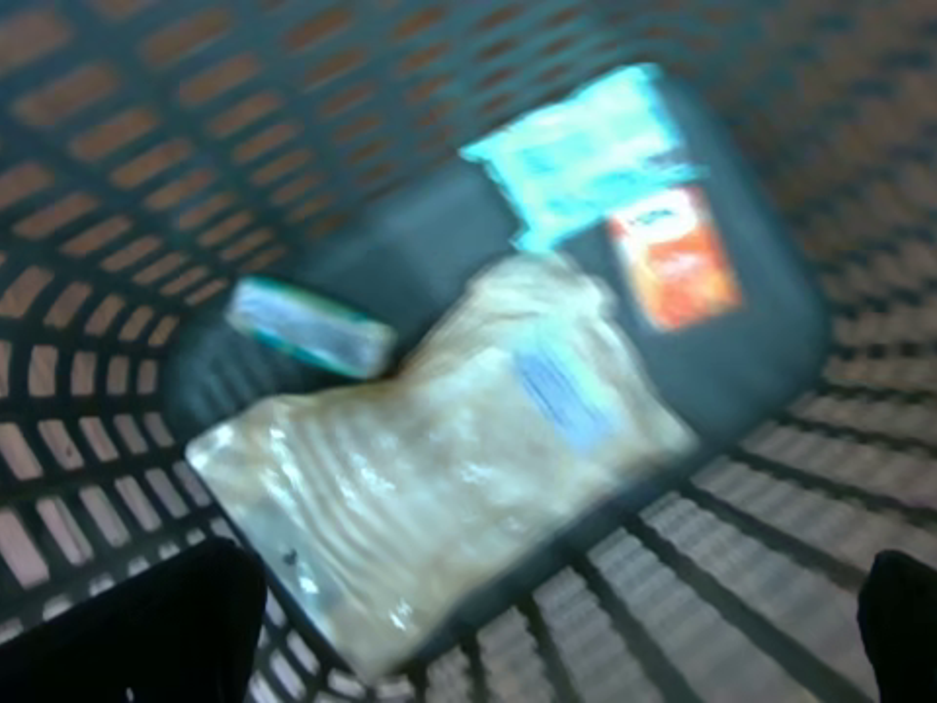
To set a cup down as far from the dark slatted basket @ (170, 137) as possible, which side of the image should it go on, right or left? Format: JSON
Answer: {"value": "right"}
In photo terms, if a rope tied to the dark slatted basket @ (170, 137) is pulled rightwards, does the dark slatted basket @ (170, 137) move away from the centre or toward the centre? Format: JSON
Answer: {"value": "toward the centre"}
